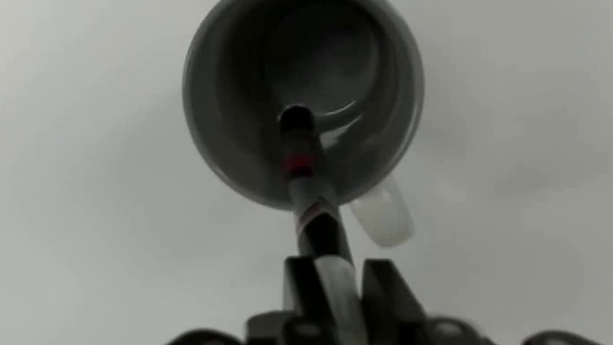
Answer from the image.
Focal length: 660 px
range to point (512, 125) ... 36.5 centimeters.
range to point (19, 118) ... 38.4 centimeters.
range to point (289, 23) ... 34.3 centimeters.
range to point (294, 177) ... 22.7 centimeters.
range to point (477, 97) ... 36.2 centimeters.
